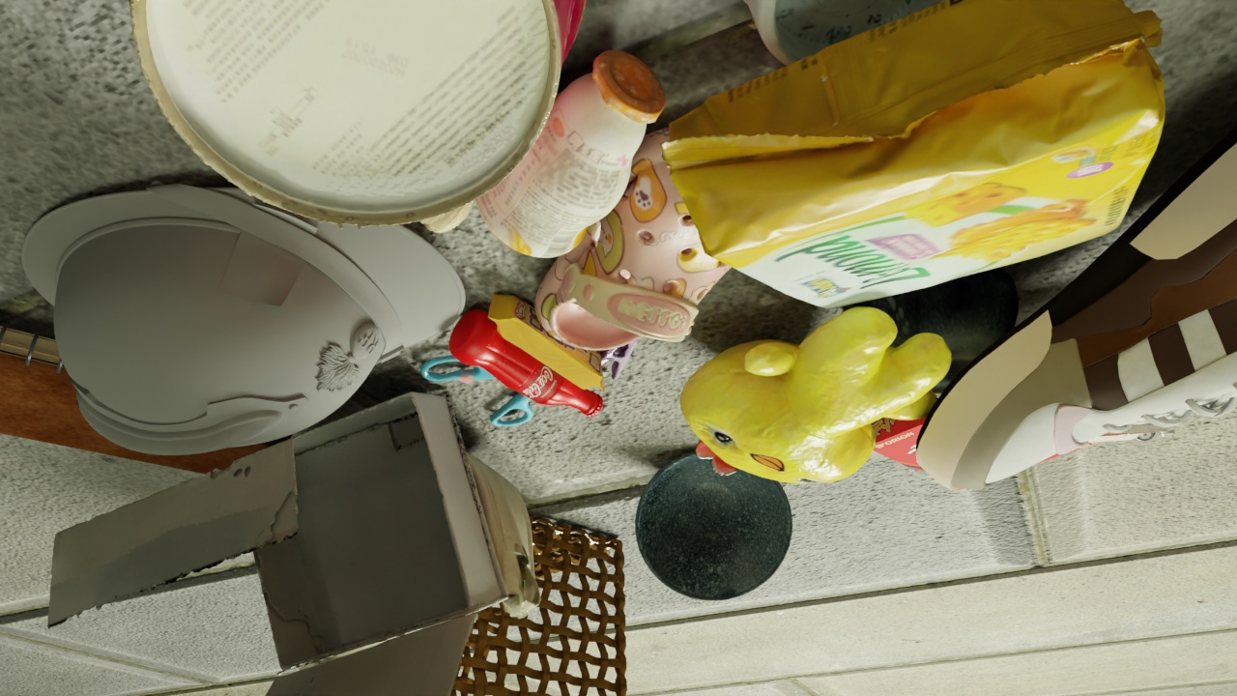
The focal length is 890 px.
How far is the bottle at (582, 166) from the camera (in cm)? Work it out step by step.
Edge pixels: (647, 67), (508, 247)
Actual span ≈ 10.8 cm
Span in pixels = √((647 − 508)² + (247 − 67)²) = 227 px
Depth = focal length × actual span ÷ span in pixels = 890 × 10.8 ÷ 227 = 42.3 cm
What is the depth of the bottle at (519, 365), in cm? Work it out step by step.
Edge pixels: (461, 316), (595, 415)
Actual span ≈ 11.3 cm
Span in pixels = √((595 − 461)² + (415 − 316)²) = 167 px
Depth = focal length × actual span ÷ span in pixels = 890 × 11.3 ÷ 167 = 60.2 cm
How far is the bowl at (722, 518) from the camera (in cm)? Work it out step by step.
Edge pixels: (634, 526), (792, 526)
Actual span ≈ 14.1 cm
Span in pixels = 792 − 634 = 158 px
Depth = focal length × actual span ÷ span in pixels = 890 × 14.1 ÷ 158 = 79.4 cm
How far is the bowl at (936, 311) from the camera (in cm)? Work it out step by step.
Edge pixels: (854, 306), (1018, 300)
Actual span ≈ 10.6 cm
Span in pixels = √((1018 − 854)² + (306 − 300)²) = 164 px
Depth = focal length × actual span ÷ span in pixels = 890 × 10.6 ÷ 164 = 57.5 cm
